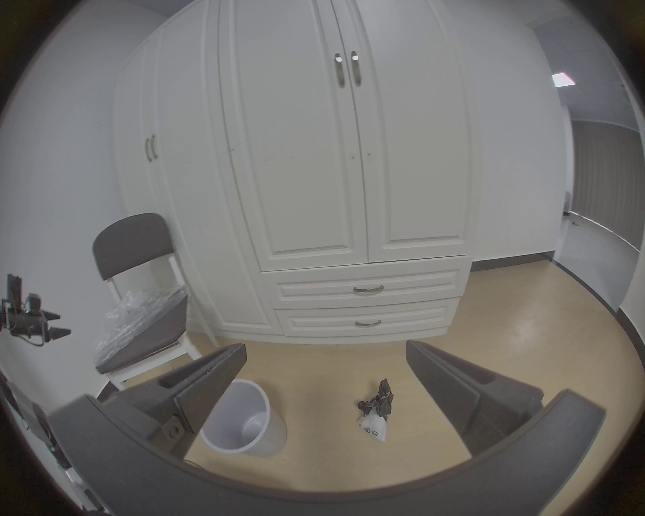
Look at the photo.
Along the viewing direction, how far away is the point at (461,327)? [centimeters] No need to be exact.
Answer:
72 cm.
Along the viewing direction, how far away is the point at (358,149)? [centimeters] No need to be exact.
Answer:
43 cm.
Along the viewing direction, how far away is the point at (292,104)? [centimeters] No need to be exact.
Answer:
39 cm.
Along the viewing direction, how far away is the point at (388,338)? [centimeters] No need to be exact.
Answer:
74 cm.
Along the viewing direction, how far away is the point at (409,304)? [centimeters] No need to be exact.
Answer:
64 cm.
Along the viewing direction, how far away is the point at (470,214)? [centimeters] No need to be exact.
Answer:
46 cm.
